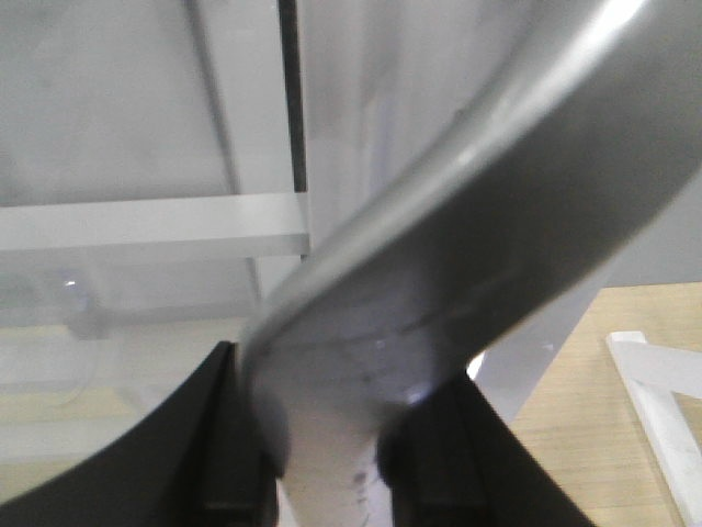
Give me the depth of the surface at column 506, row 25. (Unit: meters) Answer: It's 0.169m away.
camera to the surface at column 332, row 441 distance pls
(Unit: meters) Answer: Around 0.081m.
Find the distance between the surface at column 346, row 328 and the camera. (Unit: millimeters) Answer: Its depth is about 63mm.
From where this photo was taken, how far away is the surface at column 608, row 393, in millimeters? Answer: 1089mm.
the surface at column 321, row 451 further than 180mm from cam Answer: no
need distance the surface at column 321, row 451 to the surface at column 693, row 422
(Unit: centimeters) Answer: Looks like 128.3cm.
